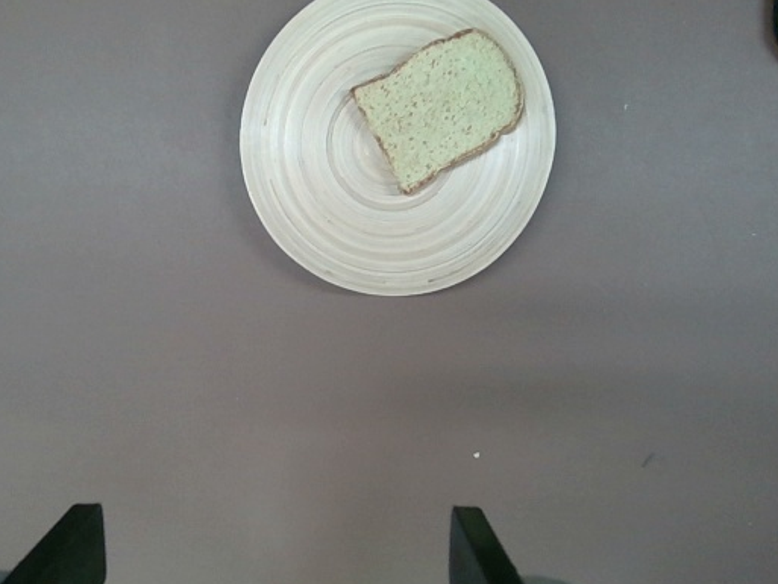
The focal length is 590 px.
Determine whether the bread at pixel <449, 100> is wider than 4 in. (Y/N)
Y.
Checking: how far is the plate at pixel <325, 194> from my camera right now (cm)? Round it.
About 61 cm from the camera.
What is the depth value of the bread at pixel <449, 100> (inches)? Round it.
22 in or so.
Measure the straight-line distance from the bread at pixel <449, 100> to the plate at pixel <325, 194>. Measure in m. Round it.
My estimate is 0.15 m.
